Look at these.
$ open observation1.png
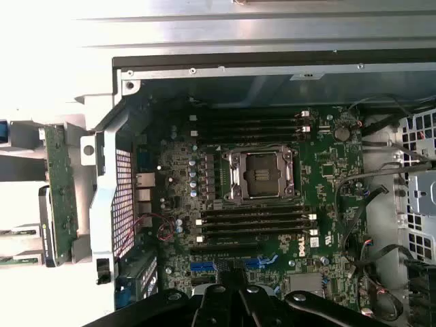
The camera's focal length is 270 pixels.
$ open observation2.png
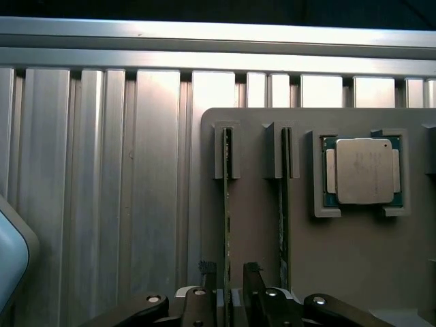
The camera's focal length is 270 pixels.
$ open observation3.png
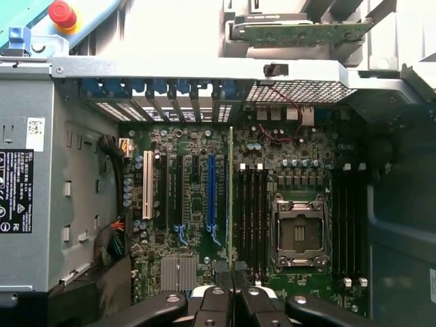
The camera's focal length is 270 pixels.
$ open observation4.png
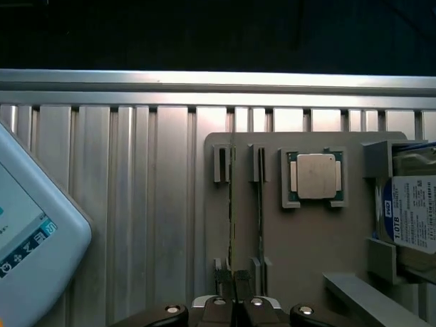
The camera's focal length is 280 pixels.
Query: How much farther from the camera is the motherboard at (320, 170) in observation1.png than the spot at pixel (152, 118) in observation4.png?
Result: 7.4 centimetres
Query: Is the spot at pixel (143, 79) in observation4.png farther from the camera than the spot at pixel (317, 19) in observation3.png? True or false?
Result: false
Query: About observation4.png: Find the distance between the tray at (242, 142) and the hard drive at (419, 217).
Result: 16.2 centimetres
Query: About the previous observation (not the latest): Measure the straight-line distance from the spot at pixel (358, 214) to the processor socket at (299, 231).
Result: 8.4 centimetres
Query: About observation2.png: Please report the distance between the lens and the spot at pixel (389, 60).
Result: 20.1 centimetres
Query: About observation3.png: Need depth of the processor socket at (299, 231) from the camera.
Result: 35.1 centimetres
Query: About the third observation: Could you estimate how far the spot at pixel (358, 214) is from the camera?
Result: 35.5 centimetres
